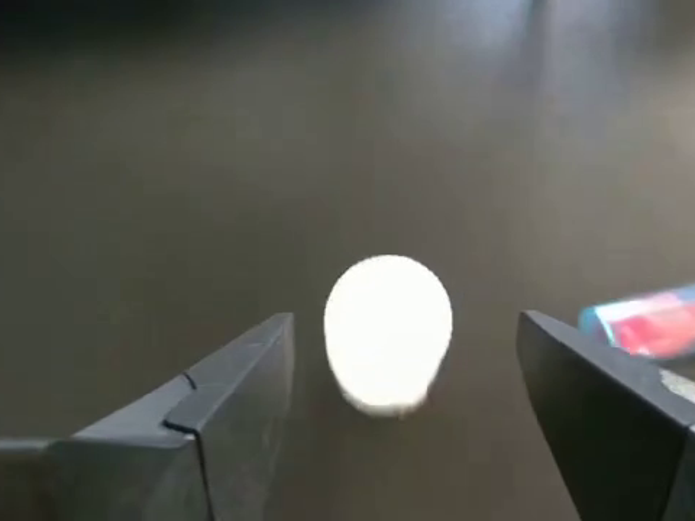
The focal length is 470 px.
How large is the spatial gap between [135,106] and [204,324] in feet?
0.380

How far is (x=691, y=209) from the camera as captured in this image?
19.1 centimetres

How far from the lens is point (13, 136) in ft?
0.719

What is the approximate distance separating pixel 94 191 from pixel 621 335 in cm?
21.4

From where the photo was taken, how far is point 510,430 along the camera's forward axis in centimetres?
15.8

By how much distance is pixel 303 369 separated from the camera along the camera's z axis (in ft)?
0.558

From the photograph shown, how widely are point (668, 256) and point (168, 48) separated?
0.820 ft

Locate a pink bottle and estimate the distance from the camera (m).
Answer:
[687,317], 0.154 m

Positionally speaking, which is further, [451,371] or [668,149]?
[668,149]

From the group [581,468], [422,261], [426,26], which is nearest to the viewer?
[581,468]

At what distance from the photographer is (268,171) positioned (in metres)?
0.206

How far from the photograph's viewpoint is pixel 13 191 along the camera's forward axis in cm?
20.7

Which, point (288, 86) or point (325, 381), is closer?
point (325, 381)

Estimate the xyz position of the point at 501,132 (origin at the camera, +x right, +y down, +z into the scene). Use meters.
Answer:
(0.071, -0.058, 0.211)

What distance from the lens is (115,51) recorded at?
240mm

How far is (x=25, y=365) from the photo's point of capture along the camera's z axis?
175mm

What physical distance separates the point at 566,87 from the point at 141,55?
0.690 ft

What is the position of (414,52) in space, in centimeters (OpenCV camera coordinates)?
(3.4, -10.4, 23.3)
